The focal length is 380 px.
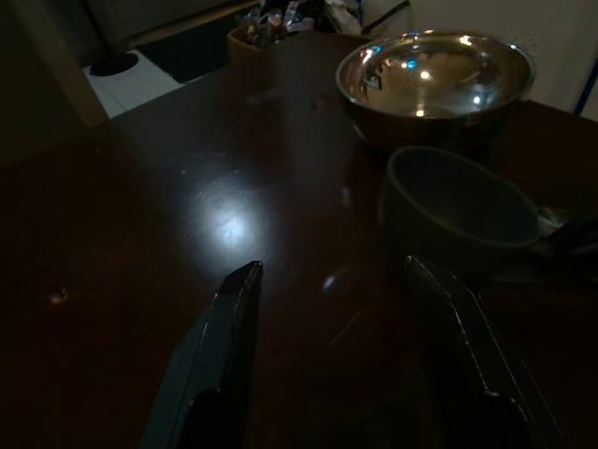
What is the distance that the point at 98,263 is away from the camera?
304 millimetres

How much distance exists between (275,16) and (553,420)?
1484 millimetres

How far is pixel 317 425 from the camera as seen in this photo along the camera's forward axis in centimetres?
20.0

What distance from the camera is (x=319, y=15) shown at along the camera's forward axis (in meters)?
1.248

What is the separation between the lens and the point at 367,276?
10.40 inches

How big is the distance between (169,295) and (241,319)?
0.694 ft

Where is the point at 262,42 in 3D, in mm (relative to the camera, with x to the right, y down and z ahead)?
(-146, -661, 1379)

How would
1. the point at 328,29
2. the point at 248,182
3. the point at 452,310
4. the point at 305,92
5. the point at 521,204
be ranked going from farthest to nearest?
the point at 328,29 > the point at 305,92 > the point at 248,182 > the point at 521,204 > the point at 452,310

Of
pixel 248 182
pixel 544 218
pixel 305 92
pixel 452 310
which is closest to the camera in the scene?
pixel 452 310

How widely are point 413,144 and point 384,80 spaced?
0.096 metres

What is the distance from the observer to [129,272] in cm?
29.3

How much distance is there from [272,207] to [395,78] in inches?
6.85

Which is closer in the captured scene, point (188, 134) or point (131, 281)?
point (131, 281)

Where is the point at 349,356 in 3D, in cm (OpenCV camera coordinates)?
(2.8, 7.9, 22.4)

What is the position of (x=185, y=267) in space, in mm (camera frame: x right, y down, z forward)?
(-89, 34, 290)

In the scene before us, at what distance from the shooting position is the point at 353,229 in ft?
0.977

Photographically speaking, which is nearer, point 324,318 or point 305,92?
point 324,318

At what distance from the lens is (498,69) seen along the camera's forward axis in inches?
13.41

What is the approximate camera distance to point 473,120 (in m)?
0.270

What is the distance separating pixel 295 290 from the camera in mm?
262

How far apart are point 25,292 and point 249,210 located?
18.5 cm

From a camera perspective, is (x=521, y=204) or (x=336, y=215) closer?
(x=521, y=204)

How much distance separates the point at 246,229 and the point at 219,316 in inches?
9.13
